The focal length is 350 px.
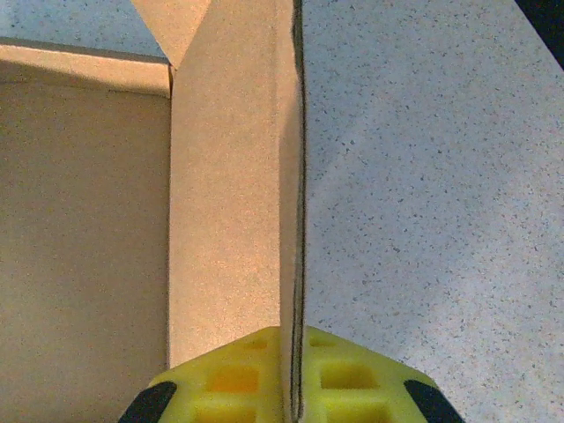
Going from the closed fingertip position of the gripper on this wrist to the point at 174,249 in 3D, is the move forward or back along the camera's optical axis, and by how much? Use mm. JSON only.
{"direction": "forward", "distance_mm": 175}

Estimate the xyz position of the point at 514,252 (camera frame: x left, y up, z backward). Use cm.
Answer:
(-23.5, -3.8, -34.7)

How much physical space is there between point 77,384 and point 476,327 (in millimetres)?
355

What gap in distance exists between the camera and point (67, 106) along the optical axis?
0.274 m

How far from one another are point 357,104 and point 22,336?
340 mm

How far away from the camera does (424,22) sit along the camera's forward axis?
0.346 meters

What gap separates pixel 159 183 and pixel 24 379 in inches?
7.06

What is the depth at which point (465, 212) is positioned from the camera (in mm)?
340

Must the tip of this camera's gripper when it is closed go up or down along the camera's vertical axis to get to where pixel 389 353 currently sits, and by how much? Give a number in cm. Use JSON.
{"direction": "down", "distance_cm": 9.3}

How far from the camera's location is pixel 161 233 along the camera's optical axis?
281 millimetres

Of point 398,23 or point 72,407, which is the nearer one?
point 72,407

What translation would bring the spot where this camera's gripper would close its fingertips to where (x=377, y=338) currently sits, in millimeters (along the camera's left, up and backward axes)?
(-85, -78, -220)

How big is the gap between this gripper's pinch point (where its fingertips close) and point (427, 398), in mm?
43

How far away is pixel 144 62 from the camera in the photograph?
0.823 ft

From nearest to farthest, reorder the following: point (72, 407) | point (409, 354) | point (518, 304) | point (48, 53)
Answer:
1. point (48, 53)
2. point (72, 407)
3. point (409, 354)
4. point (518, 304)

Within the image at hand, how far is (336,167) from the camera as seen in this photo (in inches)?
12.49

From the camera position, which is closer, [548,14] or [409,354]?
[409,354]

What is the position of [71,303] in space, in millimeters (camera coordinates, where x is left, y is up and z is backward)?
(166, -69, -268)

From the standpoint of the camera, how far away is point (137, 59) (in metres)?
0.251

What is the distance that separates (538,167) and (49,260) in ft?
1.538

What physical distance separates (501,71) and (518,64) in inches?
0.91

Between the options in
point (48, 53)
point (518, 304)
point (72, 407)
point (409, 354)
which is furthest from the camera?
point (518, 304)

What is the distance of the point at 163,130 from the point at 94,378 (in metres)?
0.204

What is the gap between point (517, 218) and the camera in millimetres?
351

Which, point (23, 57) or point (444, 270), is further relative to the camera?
point (444, 270)

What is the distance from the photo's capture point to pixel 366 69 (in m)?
0.330

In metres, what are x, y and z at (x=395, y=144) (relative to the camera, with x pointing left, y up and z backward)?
(-0.107, 0.067, -0.330)
